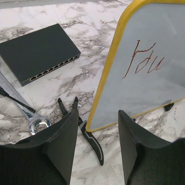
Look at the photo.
Is the black network box at [35, 52] located at the right of the gripper, in this picture?
no
sideways move needed to align with the wrench at [12, 92] (meters)?
left 0.186
If the end effector travels 0.05 meters straight along where it's pointed, does it stop short of the wrench at [12, 92]?
yes
Tell me the distance between the camera and the black network box at [35, 52]. [meters] Digits only.
0.343
